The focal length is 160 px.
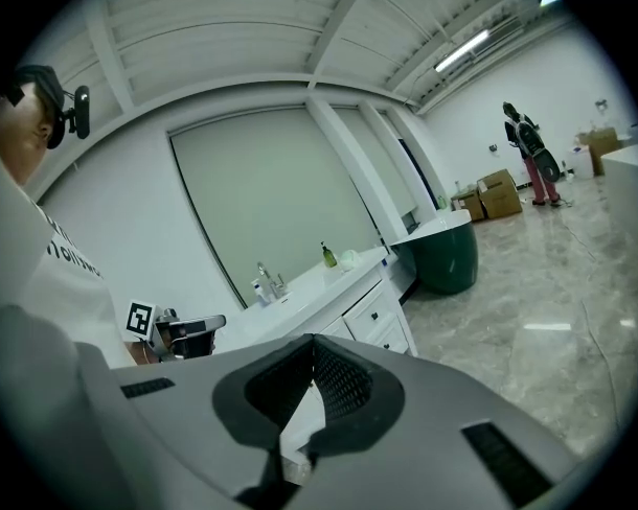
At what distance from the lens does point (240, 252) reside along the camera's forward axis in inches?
43.99

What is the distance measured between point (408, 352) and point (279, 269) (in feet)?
3.568

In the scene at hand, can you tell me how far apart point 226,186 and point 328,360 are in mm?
1423

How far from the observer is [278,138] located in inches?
53.56

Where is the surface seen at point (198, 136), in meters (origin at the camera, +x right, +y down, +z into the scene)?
(-1.107, -1.102, 1.036)

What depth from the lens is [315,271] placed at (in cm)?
108.8

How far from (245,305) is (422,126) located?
4.250 metres

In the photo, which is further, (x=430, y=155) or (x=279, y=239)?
(x=430, y=155)

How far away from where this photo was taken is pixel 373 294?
73.0cm

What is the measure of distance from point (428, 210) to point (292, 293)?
88.24 inches

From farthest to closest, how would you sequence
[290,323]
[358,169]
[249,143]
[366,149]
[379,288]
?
[366,149]
[358,169]
[249,143]
[379,288]
[290,323]

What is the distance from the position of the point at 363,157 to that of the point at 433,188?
1.673 metres

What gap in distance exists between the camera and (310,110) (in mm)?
1545

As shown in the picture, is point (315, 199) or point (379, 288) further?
point (315, 199)

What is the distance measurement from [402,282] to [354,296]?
1.087m

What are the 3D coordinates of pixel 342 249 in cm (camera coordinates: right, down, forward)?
(22.5, -5.5, 150.2)

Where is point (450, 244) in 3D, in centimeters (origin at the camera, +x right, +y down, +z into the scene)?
(94.3, -8.2, 94.9)

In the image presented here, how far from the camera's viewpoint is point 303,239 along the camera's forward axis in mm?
1343

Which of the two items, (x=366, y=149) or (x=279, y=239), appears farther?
(x=366, y=149)

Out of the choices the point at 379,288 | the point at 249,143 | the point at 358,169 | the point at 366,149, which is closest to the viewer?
the point at 379,288

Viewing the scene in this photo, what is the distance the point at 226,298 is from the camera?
2.916 feet

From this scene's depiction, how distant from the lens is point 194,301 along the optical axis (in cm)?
80.1

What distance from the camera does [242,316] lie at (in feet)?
2.865
